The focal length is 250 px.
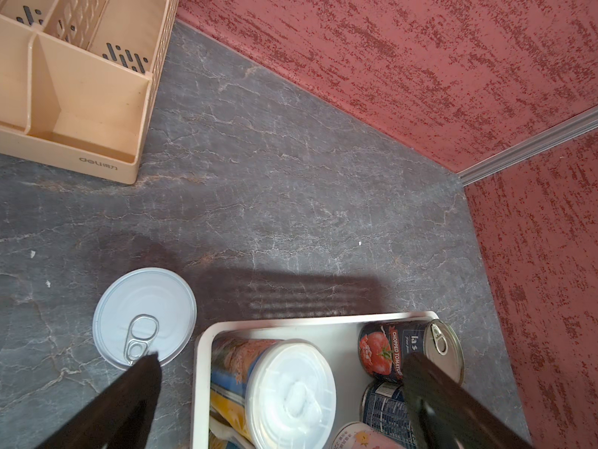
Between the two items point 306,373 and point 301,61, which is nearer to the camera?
point 306,373

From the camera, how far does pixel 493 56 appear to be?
499 mm

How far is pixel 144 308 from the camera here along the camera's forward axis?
19.9 cm

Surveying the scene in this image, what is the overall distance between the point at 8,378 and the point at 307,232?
1.118 feet

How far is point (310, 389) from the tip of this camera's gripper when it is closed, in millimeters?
92

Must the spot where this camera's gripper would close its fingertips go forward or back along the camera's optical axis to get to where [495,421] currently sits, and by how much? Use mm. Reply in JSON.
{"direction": "back", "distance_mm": 29}

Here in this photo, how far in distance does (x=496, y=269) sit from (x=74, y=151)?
0.923 meters

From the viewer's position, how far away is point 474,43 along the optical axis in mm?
476

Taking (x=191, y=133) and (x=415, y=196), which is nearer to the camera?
(x=191, y=133)

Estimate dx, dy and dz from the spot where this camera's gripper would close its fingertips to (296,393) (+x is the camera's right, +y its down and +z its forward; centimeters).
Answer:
(0.5, 5.2, 6.8)

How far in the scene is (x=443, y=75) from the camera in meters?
0.530

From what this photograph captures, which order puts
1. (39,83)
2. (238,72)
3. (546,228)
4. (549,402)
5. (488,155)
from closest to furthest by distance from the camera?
(39,83), (238,72), (549,402), (546,228), (488,155)

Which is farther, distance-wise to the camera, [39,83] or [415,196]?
[415,196]

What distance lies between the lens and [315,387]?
0.172 meters

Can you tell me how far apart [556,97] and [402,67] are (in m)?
0.370

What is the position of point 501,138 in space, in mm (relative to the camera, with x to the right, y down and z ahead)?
(531, -213, 704)

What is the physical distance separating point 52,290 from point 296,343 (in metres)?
0.225

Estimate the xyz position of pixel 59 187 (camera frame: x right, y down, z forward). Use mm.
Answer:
(-241, -35, 236)

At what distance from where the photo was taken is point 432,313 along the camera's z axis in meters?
0.375

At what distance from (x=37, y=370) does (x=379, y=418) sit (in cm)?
35.9

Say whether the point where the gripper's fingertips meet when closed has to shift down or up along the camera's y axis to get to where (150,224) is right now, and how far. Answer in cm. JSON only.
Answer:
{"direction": "up", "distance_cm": 5.0}

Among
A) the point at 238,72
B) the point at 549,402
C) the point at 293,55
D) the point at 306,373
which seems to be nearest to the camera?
the point at 306,373

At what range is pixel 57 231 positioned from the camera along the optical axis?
225 mm

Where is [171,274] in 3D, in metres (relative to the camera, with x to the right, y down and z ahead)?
(-0.114, 0.041, 0.216)

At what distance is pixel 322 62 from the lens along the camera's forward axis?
0.494 metres

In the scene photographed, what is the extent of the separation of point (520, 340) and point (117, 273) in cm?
86.8

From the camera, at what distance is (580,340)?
1.927 ft
